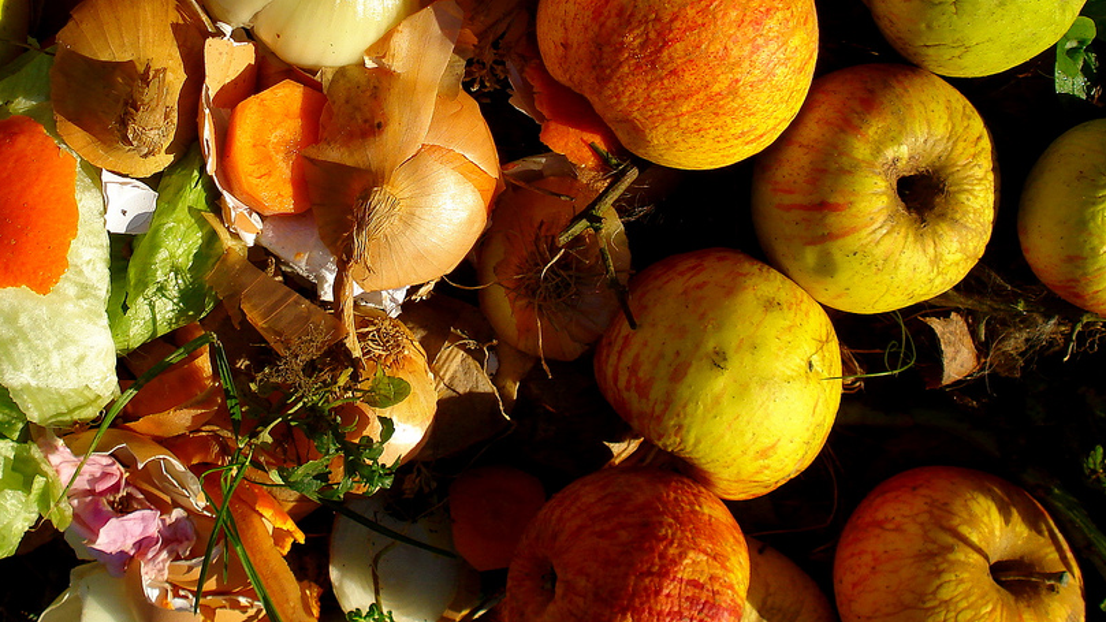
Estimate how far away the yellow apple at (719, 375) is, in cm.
30.2
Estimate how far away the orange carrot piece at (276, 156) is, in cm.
30.9
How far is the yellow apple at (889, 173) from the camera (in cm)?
30.1
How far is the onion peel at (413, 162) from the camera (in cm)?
30.4
